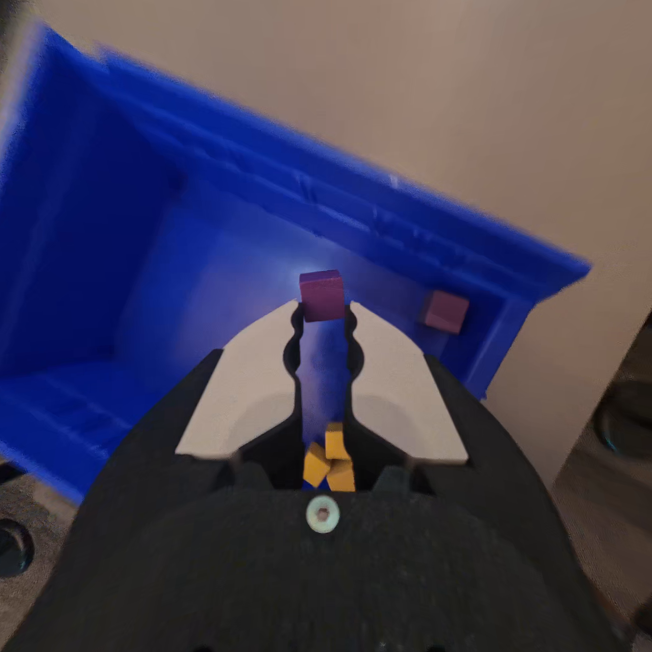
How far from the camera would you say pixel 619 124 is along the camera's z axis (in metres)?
0.197

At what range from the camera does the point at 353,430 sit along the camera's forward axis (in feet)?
0.235

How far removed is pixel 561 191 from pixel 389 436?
0.806 feet

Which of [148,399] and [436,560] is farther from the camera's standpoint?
[148,399]

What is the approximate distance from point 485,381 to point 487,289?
0.056 meters

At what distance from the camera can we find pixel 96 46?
241 mm

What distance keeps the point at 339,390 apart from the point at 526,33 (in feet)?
0.994

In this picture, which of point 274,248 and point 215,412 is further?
point 274,248

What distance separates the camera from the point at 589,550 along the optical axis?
91.3 cm

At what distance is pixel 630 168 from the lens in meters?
0.197

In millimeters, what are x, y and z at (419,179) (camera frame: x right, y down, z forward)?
(74, -115, 215)

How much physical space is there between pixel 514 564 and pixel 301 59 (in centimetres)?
31.4

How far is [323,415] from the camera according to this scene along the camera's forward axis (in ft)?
0.752

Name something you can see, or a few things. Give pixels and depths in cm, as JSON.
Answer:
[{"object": "purple cube", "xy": [322, 300], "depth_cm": 12.9}, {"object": "blue box", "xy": [106, 247], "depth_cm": 20.8}]

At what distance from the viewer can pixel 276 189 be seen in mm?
178

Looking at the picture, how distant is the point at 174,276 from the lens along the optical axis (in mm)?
241

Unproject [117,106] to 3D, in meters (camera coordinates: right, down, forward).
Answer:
(-0.131, -0.138, 0.171)

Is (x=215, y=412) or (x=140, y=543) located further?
(x=215, y=412)
